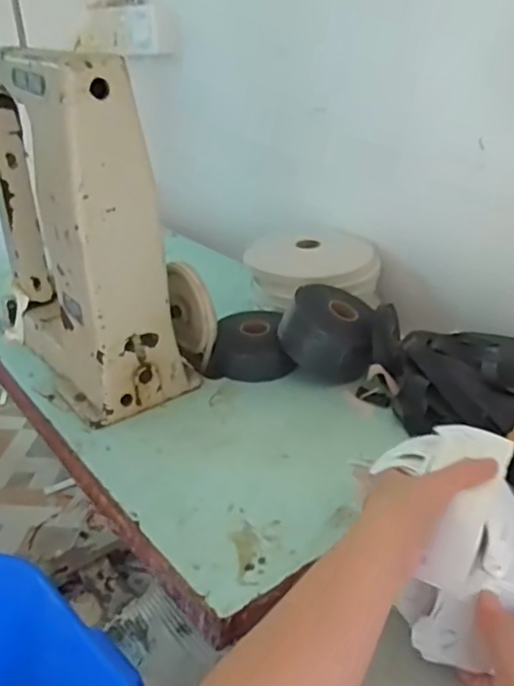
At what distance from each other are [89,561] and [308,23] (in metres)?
1.28

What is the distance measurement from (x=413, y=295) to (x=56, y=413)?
580mm

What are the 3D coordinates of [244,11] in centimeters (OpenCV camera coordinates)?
(-2.6, -66.1, 125.0)

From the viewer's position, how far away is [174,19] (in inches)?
46.87

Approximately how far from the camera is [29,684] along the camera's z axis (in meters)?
0.70

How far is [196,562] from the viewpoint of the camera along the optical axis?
1.807ft

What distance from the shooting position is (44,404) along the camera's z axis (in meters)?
0.79

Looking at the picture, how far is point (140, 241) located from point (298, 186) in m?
0.79

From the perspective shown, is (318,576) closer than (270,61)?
Yes

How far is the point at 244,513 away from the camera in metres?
0.60

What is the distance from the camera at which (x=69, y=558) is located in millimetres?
1395

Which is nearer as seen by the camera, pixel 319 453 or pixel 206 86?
pixel 319 453

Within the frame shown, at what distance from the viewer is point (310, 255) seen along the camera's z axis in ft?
3.13

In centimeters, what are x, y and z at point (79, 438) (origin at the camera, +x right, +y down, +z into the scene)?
(-21.2, 11.4, 71.5)

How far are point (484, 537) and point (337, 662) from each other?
6.30 inches

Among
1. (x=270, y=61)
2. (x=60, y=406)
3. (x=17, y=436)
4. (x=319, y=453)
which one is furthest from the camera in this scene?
(x=17, y=436)

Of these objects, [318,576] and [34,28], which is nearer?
[318,576]

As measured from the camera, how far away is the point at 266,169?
1399mm

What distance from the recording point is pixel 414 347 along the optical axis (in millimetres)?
759

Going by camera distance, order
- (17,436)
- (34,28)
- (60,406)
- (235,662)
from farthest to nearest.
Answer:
(17,436) > (34,28) > (60,406) > (235,662)

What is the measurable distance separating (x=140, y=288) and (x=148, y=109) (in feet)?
2.25

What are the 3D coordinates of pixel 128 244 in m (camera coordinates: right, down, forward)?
(-0.145, -0.111, 0.689)

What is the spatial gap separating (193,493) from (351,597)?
0.29 m
